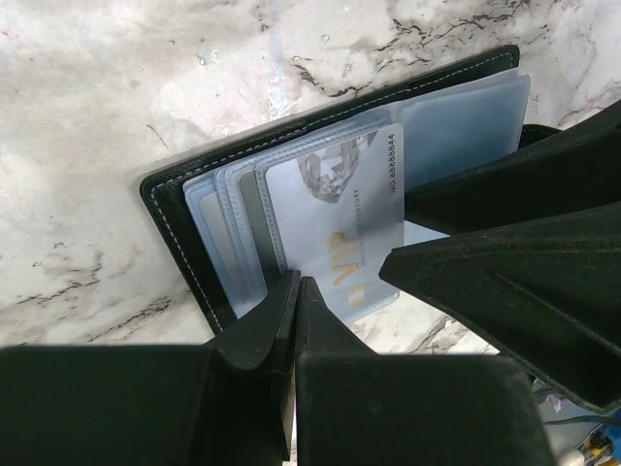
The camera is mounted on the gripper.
Query: Which is closer to the camera if you compare the spot at pixel (578, 160) and the spot at pixel (533, 231)?
Result: Closer: the spot at pixel (533, 231)
Query: Does the spot at pixel (152, 55) appear deeper in the image than the spot at pixel (222, 234)? Reply YES or NO.
Result: NO
Query: Say the depth of the spot at pixel (490, 220).
Result: 15.5cm from the camera.
